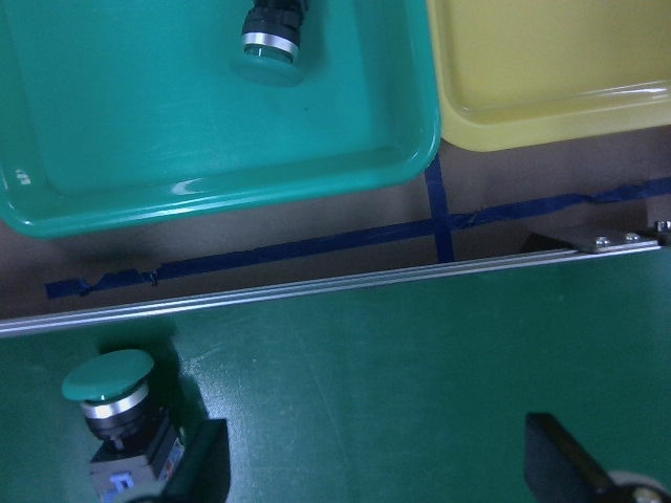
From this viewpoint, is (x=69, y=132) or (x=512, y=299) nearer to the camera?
(x=512, y=299)

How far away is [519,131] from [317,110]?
0.365 ft

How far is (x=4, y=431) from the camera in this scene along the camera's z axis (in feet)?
0.802

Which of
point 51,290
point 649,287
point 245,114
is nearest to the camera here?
point 649,287

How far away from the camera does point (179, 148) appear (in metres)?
0.285

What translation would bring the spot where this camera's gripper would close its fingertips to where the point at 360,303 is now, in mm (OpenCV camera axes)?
(-1, -33, 76)

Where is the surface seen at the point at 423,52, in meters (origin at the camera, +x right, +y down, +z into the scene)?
(0.043, -0.101, 0.248)

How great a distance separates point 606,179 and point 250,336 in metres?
0.227

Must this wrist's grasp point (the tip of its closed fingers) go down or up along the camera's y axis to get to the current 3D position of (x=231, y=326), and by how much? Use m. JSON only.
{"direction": "up", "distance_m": 0.021}

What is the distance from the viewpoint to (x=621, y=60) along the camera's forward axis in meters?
0.277

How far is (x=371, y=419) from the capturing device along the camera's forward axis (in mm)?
247

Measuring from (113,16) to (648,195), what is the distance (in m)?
0.328

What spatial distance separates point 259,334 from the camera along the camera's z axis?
0.240 meters

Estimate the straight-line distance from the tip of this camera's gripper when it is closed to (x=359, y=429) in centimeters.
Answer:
9.4

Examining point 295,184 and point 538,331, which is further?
point 295,184

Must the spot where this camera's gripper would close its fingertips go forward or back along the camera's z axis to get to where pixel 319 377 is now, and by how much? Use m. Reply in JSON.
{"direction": "forward", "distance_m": 0.084}

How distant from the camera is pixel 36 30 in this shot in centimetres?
27.1

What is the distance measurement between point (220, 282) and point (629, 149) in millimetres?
258

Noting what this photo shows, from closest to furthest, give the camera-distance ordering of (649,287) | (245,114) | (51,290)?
(649,287) < (245,114) < (51,290)

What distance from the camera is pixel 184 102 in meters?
0.280

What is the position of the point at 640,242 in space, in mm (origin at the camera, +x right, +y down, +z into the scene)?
(143, -4, 229)

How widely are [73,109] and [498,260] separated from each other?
25.0 centimetres

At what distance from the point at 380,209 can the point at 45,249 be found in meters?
0.207

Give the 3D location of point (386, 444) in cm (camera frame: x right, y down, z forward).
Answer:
(2.5, 9.9, 24.9)

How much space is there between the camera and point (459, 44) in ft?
0.903

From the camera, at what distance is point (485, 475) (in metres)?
0.251
